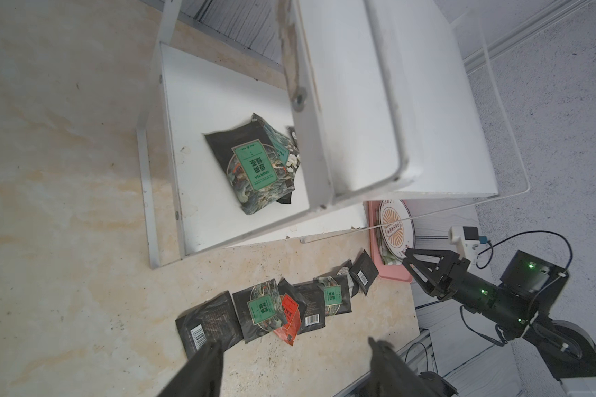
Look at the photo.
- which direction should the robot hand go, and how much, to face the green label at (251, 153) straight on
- left 4.1 centimeters, up 3.0 centimeters
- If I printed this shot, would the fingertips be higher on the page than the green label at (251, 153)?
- no
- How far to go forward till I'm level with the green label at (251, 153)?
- around 19.4 centimeters
